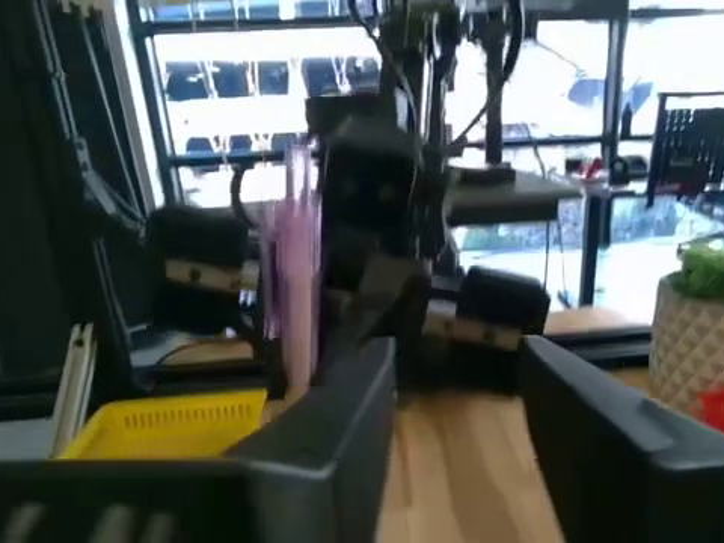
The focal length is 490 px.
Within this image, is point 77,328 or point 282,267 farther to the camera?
point 77,328

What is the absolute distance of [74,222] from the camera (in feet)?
1.646

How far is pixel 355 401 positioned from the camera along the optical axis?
0.242ft

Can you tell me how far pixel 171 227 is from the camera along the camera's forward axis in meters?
0.230

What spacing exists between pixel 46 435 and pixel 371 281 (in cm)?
50.7

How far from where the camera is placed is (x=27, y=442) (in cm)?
53.8

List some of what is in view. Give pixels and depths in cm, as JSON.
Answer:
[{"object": "pen", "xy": [291, 279], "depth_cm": 21.1}]

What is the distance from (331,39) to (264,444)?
3.494 meters

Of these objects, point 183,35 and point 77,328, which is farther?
point 183,35

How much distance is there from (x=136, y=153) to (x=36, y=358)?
1.372 meters

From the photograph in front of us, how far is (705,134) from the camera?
6.195 ft

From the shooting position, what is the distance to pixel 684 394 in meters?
0.456

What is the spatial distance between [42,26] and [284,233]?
0.398 meters

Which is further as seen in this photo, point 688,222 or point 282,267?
point 688,222

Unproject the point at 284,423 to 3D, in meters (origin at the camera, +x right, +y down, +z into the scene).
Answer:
(-0.010, 0.021, 0.068)

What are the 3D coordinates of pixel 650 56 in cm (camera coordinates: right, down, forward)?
(200.4, -149.8, 318.1)

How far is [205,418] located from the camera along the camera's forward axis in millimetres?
488

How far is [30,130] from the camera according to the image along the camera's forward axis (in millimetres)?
474
